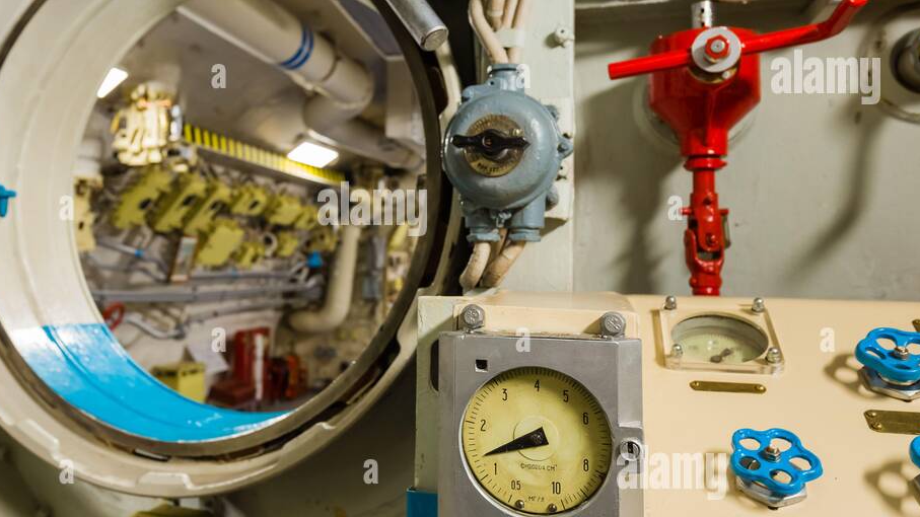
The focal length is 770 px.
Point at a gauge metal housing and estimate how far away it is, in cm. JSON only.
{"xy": [624, 424], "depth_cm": 58.6}
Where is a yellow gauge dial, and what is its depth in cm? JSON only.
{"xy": [536, 441], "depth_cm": 60.6}
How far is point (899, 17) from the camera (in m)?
0.946
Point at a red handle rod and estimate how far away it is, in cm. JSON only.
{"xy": [754, 43], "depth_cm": 81.6}
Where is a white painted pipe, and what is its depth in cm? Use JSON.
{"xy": [283, 43], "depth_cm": 203.5}
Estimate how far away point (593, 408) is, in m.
0.598
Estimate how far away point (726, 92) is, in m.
0.863
